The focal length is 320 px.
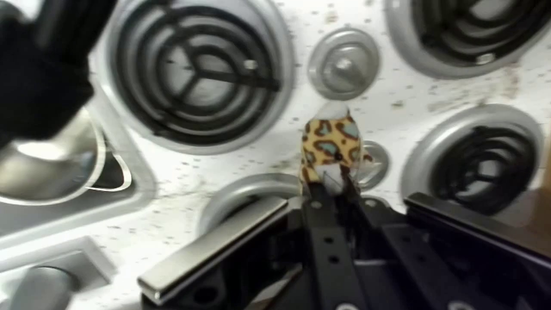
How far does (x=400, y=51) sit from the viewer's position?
9.02 inches

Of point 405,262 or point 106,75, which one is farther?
point 106,75

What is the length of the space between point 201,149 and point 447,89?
0.650 ft

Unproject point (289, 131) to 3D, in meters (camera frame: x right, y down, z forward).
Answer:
(0.012, -0.019, 0.253)

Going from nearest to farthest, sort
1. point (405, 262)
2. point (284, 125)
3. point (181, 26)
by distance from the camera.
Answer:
point (405, 262) < point (181, 26) < point (284, 125)

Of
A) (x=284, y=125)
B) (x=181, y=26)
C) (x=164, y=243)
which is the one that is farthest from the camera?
(x=164, y=243)

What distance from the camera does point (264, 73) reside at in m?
0.22

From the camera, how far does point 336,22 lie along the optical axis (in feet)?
0.70

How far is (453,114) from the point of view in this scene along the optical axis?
26.3 cm

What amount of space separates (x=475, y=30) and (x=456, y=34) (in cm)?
1.3

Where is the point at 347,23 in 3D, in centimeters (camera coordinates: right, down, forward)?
(4.9, -9.0, 21.5)

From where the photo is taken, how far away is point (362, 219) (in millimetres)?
119

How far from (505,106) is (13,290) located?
477 mm

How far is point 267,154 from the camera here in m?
0.26

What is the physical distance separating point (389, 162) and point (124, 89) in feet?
0.72

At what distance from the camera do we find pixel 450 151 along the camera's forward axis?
271 mm

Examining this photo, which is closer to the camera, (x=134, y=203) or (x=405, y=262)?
(x=405, y=262)

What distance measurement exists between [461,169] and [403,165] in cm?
5.2

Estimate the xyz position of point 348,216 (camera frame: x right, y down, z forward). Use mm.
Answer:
(29, 24, 125)

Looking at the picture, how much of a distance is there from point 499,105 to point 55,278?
41.6 cm

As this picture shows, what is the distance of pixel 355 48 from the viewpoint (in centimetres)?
22.0

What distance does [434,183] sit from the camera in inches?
11.39

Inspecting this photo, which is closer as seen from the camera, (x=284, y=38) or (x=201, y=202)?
(x=284, y=38)
